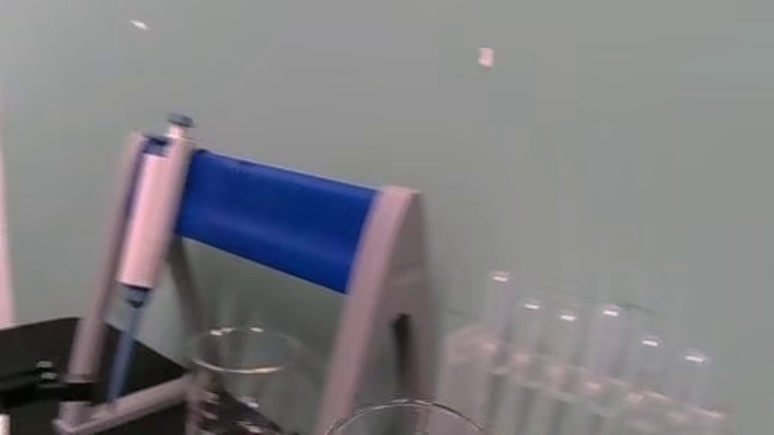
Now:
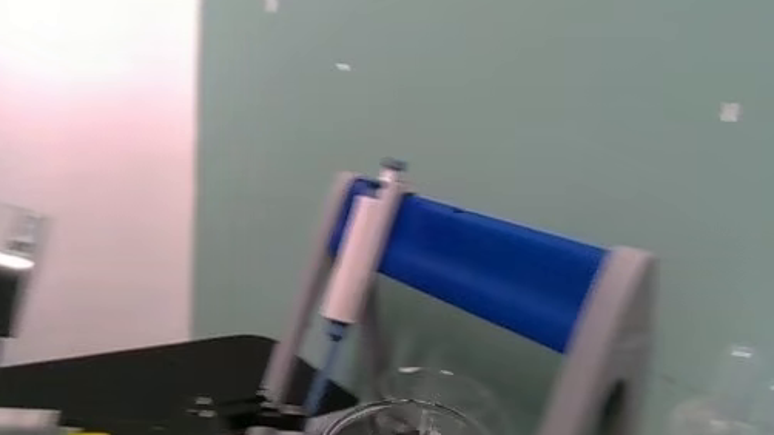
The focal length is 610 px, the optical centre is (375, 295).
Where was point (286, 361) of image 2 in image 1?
[92, 336]
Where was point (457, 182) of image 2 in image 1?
[259, 140]
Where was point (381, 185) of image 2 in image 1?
[168, 142]
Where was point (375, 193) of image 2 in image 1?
[162, 150]
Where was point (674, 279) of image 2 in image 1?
[454, 219]
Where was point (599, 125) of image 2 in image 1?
[379, 75]
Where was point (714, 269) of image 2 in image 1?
[485, 205]
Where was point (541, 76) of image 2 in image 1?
[326, 28]
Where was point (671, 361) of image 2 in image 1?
[458, 296]
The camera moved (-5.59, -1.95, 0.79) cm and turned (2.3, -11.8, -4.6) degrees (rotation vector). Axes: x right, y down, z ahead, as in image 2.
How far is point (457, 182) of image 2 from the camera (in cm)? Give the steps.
Same point in image 1: (259, 140)
Lens distortion: small
Without the rotation = (259, 140) rotated by (-2.3, 11.8, 4.6) degrees = (398, 164)
Parallax in x = 398 - 457 = -59 px
Pixels from centre = 398 - 375 = 23 px
Depth = (focal length × move right - pixels from centre × move ahead) / parallax = (610 × (-5.59) - 23 × 0.79) / (-59) = (-3409.9 - 18.17) / (-59) = -3428.07 / (-59) = 58.1 cm
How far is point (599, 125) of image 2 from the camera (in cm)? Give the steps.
Same point in image 1: (379, 75)
Lens distortion: small
Without the rotation = (379, 75) rotated by (-2.3, 11.8, 4.6) degrees = (523, 103)
Parallax in x = 523 - 599 = -76 px
Pixels from centre = 523 - 375 = 148 px
Depth = (focal length × move right - pixels from centre × move ahead) / parallax = (610 × (-5.59) - 148 × 0.79) / (-76) = (-3409.9 - 116.92) / (-76) = -3526.82 / (-76) = 46.4 cm
